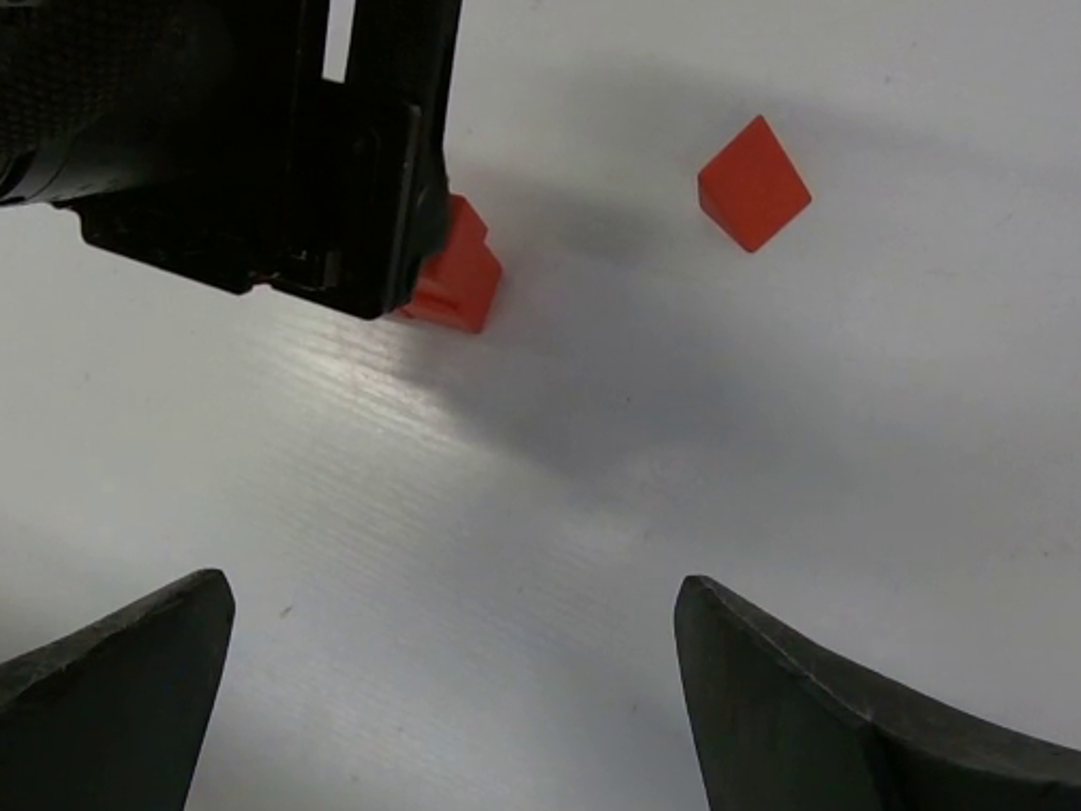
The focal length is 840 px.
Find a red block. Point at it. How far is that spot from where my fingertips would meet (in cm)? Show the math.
Where the fingertips would meet: at (448, 594), depth ≈ 14.9 cm
Red block: at (754, 193), depth ≈ 29.6 cm
Forward = object depth - fingertip depth = 29.6 - 14.9 = 14.7 cm
Right of the fingertips ≈ 10.3 cm
Down from the fingertips ≈ -12.3 cm
Straight-line distance = √(forward² + right² + down²) = √(14.7² + 10.3² + (-12.3)²) = 21.8 cm
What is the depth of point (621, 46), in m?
0.327
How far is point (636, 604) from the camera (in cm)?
30.8
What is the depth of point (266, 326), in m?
0.361
